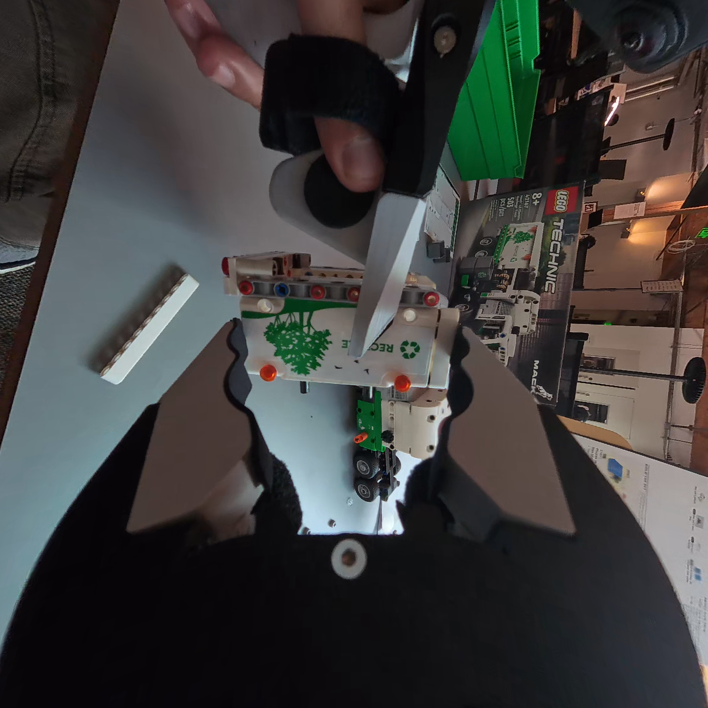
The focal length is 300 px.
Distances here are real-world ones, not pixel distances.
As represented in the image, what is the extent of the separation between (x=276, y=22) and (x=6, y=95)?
0.28 meters

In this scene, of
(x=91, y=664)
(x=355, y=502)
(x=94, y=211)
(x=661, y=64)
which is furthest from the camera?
(x=355, y=502)

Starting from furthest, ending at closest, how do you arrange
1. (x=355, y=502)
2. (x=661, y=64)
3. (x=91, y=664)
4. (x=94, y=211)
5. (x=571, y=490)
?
(x=355, y=502) > (x=94, y=211) > (x=661, y=64) > (x=571, y=490) > (x=91, y=664)

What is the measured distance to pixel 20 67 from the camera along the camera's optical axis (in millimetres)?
225

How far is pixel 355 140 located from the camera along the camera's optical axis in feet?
0.31

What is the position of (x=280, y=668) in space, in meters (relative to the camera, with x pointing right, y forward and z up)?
(-0.010, 0.039, -0.041)

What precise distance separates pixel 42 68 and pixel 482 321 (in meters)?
0.58

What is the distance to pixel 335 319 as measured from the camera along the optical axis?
0.427ft

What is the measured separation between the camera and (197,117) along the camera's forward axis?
17.6 cm

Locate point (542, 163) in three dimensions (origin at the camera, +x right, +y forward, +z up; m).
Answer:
(0.882, 1.387, 0.891)

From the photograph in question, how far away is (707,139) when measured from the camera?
4572mm

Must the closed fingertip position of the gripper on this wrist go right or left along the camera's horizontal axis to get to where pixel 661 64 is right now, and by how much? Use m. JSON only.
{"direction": "right", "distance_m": 0.119}

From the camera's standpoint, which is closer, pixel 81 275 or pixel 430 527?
pixel 430 527

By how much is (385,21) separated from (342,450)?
32.4 cm

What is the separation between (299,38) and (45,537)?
226 mm

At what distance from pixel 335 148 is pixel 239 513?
108 millimetres

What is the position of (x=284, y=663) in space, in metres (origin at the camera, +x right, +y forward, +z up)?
(-0.009, 0.039, -0.041)

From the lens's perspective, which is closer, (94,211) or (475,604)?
(475,604)

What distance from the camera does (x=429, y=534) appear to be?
0.05 metres

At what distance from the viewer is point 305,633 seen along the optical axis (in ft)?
0.14

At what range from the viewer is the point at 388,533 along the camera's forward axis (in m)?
0.45

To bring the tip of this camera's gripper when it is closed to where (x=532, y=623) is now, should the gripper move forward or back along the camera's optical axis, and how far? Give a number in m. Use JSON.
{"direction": "back", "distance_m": 0.110}

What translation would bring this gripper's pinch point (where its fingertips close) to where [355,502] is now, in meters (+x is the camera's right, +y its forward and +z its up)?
(0.003, 0.220, -0.202)

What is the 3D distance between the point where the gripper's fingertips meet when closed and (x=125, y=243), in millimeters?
125

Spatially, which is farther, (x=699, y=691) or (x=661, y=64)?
(x=661, y=64)

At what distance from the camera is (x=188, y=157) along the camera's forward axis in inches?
6.85

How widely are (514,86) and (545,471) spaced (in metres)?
0.75
